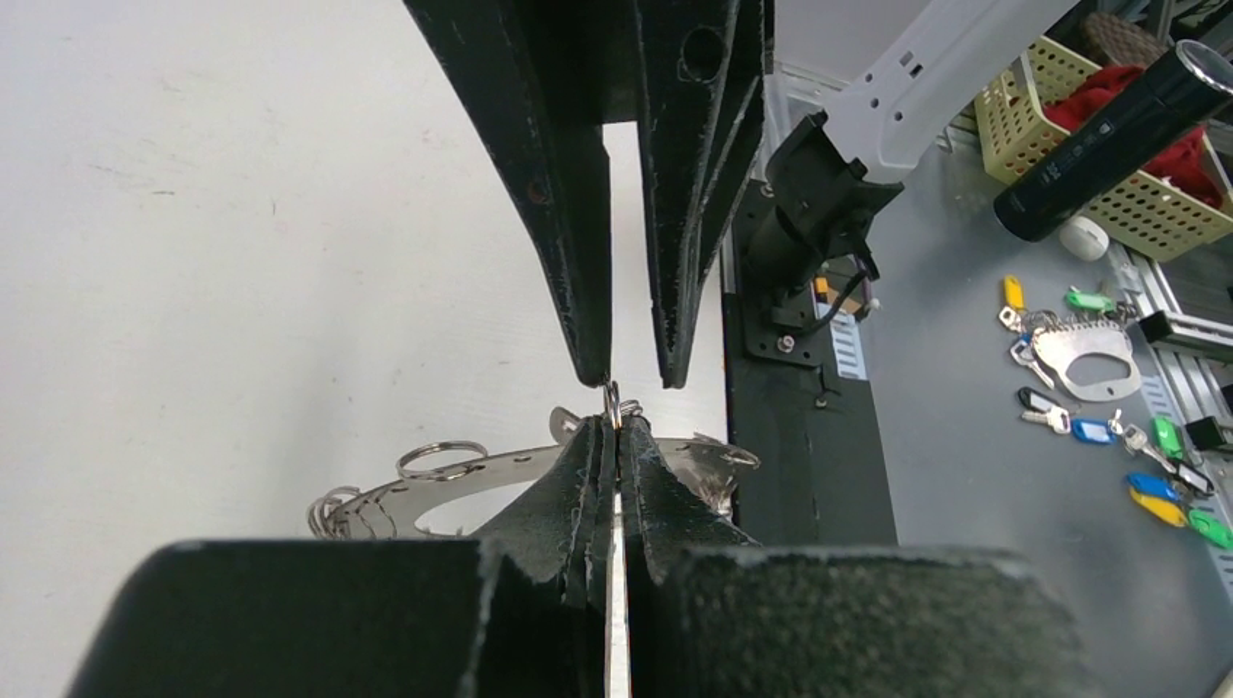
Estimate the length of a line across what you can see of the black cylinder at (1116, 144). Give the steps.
Physical span ≈ 6.6 cm
Edges: (1094, 115), (1136, 170)
Span in pixels = √((1136 − 1094)² + (170 − 115)²) = 69 px
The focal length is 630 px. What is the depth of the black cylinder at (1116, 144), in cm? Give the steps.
Distance = focal length × physical span / span in pixels = 630 × 6.6 / 69 = 60.3 cm
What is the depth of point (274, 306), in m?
0.409
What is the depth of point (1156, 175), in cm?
73.8
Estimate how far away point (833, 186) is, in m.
0.451
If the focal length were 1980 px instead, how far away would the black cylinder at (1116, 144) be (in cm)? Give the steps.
Distance = focal length × physical span / span in pixels = 1980 × 6.6 / 69 = 189.4 cm
